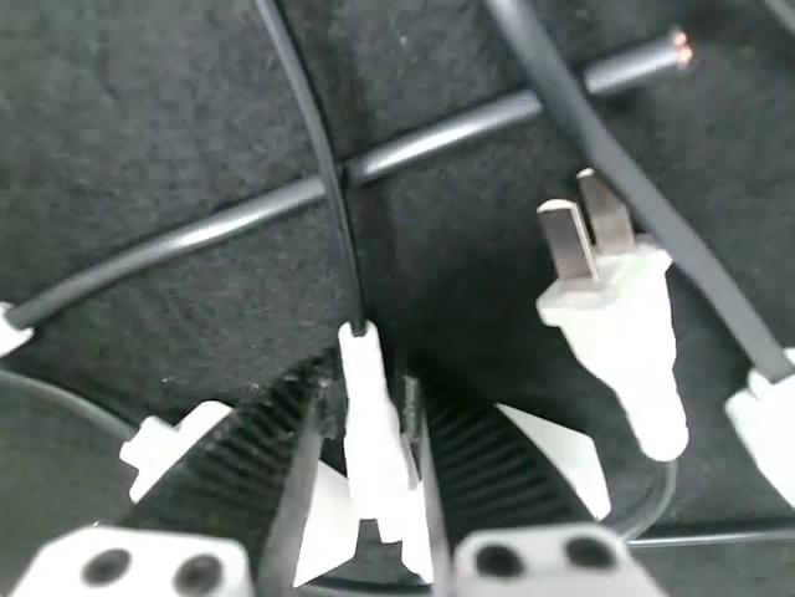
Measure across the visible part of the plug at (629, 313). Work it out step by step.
Actual size ≈ 1.8 cm
Edge pixels: (575, 355), (666, 286)
Size in the image = √((666 − 575)² + (355 − 286)²) = 114 px
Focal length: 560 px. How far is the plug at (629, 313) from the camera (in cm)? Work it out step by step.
Distance = focal length × actual size ÷ size in the image = 560 × 1.8 ÷ 114 = 8.8 cm
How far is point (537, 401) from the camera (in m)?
0.125
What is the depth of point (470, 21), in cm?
7.9
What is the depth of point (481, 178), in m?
0.094
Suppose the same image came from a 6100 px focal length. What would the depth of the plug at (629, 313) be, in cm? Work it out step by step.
Distance = focal length × actual size ÷ size in the image = 6100 × 1.8 ÷ 114 = 96.3 cm
